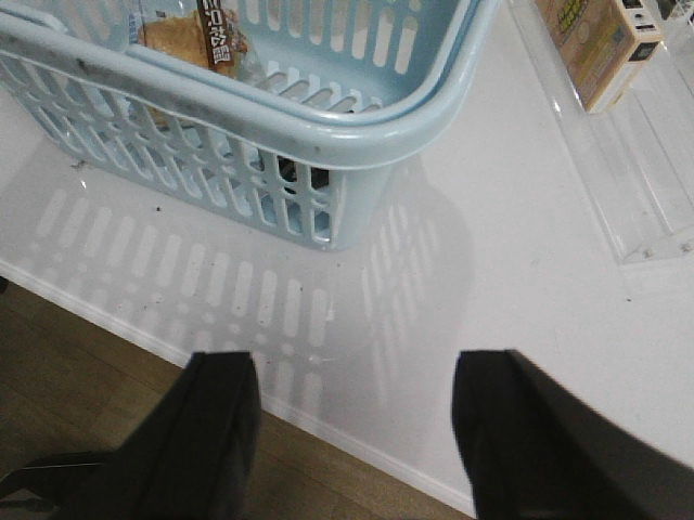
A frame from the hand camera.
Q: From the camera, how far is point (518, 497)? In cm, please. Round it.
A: 7 centimeters
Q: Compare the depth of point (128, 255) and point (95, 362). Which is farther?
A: point (95, 362)
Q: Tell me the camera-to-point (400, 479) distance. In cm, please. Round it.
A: 34 centimeters
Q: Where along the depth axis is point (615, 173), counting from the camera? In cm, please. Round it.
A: 44 centimeters
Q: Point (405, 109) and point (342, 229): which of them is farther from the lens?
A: point (342, 229)
